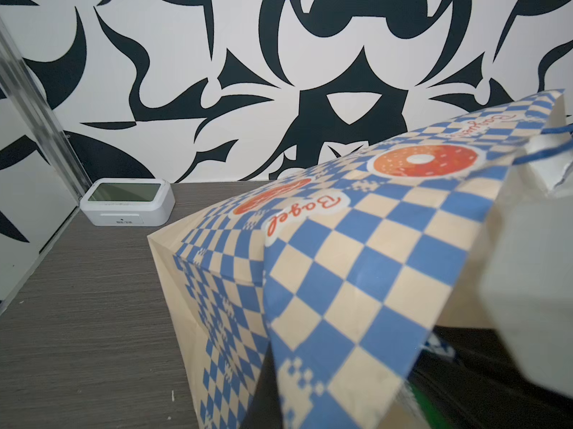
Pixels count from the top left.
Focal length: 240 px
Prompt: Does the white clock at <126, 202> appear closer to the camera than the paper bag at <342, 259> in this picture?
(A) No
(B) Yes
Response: A

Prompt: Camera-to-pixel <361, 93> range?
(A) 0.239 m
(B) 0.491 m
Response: B

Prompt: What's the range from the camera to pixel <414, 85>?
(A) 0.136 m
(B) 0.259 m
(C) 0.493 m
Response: C

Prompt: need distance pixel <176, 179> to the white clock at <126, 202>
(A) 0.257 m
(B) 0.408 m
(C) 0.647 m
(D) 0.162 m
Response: D

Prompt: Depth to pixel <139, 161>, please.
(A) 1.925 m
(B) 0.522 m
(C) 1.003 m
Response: B

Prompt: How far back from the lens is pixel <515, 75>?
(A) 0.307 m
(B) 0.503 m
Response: B

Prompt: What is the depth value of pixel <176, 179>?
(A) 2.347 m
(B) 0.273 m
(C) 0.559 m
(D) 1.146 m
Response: C

